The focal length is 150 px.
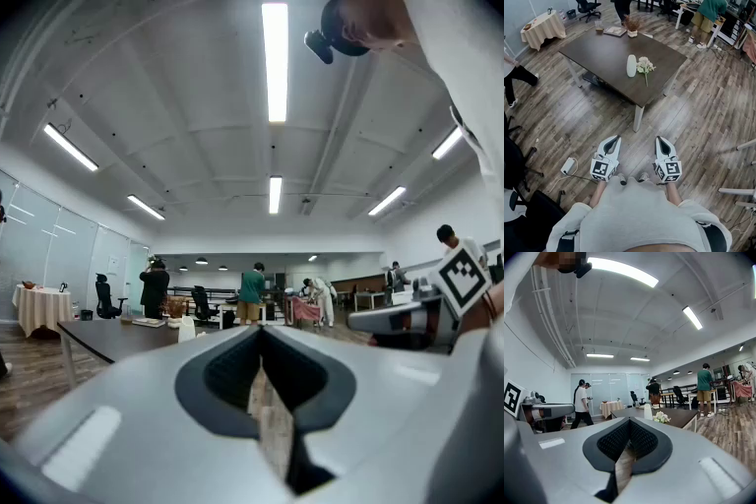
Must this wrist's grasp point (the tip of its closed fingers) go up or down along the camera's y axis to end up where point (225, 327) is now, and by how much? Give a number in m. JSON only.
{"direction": "down", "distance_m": 1.756}

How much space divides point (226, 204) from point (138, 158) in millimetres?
2639

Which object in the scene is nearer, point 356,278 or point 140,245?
point 140,245

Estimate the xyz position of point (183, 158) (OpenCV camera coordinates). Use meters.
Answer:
(-1.488, -2.010, 2.750)

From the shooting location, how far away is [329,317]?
3396 millimetres

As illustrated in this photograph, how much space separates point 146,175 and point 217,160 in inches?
70.65

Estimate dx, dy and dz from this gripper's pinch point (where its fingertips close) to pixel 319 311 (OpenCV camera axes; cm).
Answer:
(163.9, 141.8, 319.5)

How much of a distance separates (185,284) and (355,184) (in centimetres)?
647.8

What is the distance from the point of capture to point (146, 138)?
2079mm

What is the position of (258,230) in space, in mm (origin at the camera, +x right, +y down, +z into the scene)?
(192, -638, 4419)

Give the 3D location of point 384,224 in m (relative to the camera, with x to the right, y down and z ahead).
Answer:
(4.519, -0.932, 4.000)

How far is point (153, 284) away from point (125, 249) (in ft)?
8.169

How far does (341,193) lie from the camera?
3394 mm

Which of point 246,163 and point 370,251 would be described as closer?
point 246,163

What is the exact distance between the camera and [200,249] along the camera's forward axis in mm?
4442

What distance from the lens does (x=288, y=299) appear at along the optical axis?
380.2 centimetres

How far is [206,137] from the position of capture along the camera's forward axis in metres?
2.316

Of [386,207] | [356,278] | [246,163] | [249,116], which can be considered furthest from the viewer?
[356,278]

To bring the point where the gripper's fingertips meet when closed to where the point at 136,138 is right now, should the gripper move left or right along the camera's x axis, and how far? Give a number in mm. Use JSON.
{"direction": "left", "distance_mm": 2250}

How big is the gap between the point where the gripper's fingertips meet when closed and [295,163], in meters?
3.401

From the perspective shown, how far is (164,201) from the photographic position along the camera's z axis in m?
3.774

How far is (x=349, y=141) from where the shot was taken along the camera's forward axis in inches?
71.45

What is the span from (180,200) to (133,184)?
1438 mm

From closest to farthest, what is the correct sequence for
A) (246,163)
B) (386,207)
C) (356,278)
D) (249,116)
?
1. (249,116)
2. (246,163)
3. (386,207)
4. (356,278)

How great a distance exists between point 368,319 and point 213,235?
4610mm

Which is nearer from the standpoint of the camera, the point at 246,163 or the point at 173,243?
the point at 246,163

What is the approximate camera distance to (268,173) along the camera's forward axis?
2997 mm
